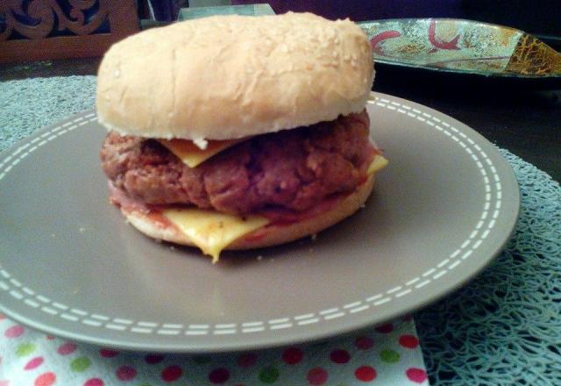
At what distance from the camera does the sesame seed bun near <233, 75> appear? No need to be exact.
31 centimetres
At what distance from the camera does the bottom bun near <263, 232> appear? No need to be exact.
33 centimetres
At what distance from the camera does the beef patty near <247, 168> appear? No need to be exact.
32 centimetres
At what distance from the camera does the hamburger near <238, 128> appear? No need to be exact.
31 centimetres
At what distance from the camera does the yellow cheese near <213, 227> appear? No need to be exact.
33 centimetres
